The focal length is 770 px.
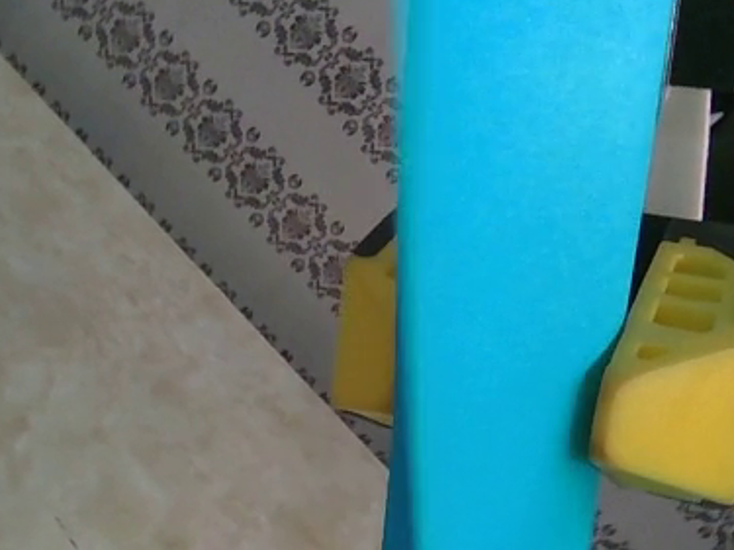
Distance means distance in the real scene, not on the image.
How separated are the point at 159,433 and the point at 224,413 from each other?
0.253 ft

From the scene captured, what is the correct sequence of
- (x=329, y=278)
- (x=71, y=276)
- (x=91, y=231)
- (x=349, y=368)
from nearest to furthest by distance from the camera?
(x=349, y=368)
(x=71, y=276)
(x=91, y=231)
(x=329, y=278)

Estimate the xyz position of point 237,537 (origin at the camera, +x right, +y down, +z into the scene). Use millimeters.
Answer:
(-87, 177, 514)

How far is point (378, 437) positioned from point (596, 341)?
0.658 metres

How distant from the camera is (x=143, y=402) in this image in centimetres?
54.2

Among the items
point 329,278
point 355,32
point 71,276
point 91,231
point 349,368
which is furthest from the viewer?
point 329,278

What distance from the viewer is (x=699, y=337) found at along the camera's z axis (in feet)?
0.430

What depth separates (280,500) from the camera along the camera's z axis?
0.576 meters

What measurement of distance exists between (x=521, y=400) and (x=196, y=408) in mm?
492

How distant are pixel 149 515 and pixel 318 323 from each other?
336 millimetres

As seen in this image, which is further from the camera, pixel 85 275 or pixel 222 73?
pixel 222 73

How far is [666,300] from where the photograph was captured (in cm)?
14.6

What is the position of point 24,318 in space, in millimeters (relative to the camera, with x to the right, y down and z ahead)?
(-221, 29, 515)

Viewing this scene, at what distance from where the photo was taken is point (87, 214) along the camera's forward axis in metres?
0.652

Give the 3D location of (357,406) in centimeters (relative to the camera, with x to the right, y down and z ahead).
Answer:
(-0.2, 2.6, 14.9)

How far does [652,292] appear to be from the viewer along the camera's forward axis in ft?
0.486

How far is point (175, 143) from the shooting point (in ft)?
2.561

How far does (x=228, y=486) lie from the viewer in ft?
1.785

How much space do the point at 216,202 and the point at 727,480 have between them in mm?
693

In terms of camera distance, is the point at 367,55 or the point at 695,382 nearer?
the point at 695,382

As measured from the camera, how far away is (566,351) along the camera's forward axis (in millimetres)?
124

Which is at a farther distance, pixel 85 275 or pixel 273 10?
pixel 273 10

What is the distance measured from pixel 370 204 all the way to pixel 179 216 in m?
0.197
